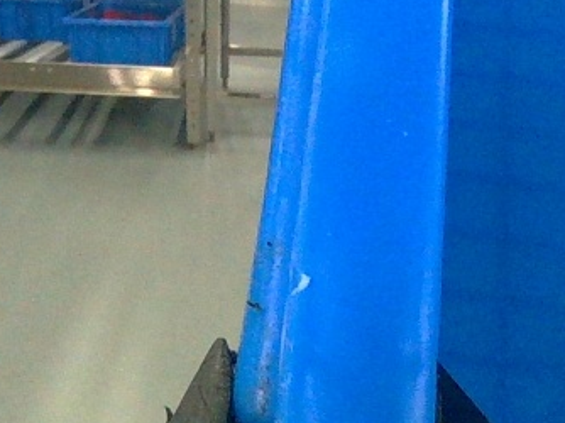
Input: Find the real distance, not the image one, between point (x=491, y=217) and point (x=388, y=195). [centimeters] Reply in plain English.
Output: distance from point (x=491, y=217) to point (x=388, y=195) is roughly 17.6 cm
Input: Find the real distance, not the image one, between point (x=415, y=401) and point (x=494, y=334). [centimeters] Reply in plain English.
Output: distance from point (x=415, y=401) to point (x=494, y=334) is roughly 16.5 cm
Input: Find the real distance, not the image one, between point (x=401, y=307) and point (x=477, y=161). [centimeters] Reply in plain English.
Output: distance from point (x=401, y=307) to point (x=477, y=161) is roughly 18.7 cm
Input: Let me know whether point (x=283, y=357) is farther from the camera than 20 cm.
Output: no
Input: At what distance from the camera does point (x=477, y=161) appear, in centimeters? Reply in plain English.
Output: The camera is separated from point (x=477, y=161) by 24.5 cm.
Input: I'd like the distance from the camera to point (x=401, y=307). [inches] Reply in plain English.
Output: Seen from the camera, point (x=401, y=307) lies at a depth of 2.7 in.
